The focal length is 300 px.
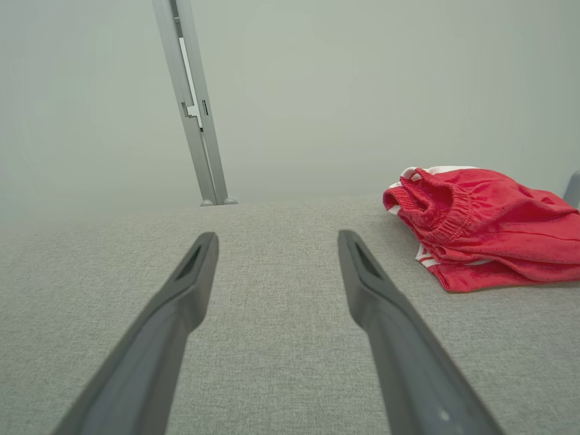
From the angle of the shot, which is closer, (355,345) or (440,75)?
(355,345)

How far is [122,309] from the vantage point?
0.279 meters

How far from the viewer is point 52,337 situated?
0.836 feet

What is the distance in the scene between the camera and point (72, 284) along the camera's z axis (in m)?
0.318

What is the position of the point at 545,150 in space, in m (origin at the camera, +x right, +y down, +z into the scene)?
(0.633, -0.167, 0.770)

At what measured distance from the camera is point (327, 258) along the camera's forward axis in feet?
1.083

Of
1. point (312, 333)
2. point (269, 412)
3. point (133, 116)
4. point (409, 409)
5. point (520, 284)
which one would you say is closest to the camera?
point (409, 409)

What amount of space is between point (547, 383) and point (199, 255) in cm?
24.8

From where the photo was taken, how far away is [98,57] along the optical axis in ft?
2.132

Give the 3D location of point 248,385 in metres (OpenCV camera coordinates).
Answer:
(-0.030, 0.121, 0.213)

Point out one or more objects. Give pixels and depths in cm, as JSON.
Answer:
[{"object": "garment", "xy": [496, 229], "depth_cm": 28.2}]

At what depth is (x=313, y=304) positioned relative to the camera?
273mm

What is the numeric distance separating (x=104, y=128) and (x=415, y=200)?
761 millimetres

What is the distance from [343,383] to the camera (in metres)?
0.211

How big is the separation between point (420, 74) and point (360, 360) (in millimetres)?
669

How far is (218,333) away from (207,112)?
1.979 feet

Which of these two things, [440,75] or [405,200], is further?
[440,75]

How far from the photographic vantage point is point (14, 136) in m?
0.726
